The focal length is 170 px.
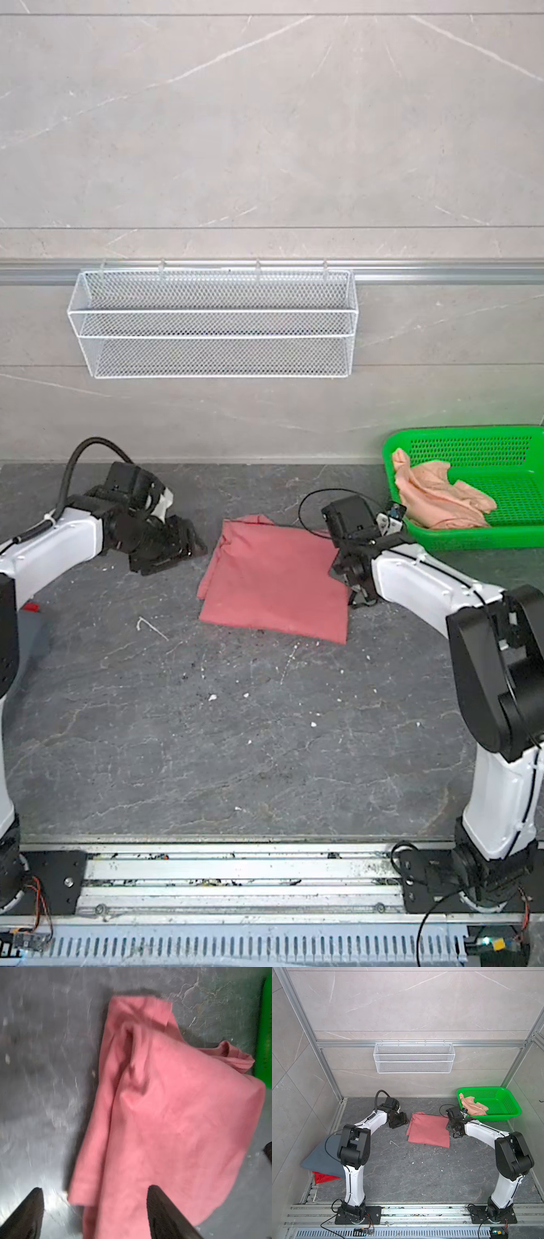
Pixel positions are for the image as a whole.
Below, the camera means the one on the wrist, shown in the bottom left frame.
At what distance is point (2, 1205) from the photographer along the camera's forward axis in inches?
4.41

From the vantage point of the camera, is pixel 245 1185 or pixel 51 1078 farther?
pixel 245 1185

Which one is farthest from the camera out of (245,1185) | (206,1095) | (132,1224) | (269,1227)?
(269,1227)

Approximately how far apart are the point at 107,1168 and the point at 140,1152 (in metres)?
0.036

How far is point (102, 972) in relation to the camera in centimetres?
14.7

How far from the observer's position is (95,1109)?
150mm

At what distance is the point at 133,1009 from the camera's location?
16.2cm

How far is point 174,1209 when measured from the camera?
0.256 ft

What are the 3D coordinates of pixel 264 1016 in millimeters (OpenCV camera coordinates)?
(220, -145, 368)

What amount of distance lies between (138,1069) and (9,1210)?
5.94 inches

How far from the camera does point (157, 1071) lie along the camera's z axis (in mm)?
161

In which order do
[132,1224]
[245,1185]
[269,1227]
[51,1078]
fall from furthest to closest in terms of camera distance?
[269,1227], [245,1185], [132,1224], [51,1078]

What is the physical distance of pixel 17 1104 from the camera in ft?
0.364

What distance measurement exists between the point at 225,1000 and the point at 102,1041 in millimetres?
231

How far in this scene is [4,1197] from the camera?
0.368 ft

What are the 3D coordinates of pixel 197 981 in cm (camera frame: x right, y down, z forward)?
(7.4, -14.5, 24.1)

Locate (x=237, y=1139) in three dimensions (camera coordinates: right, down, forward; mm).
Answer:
(131, 46, 270)

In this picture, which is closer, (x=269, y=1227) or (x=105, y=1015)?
(x=105, y=1015)

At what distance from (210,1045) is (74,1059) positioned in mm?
217

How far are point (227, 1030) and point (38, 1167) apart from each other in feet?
1.061

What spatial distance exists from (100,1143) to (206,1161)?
14.6cm

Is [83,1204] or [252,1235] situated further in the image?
[252,1235]

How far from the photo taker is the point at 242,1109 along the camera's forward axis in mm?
258
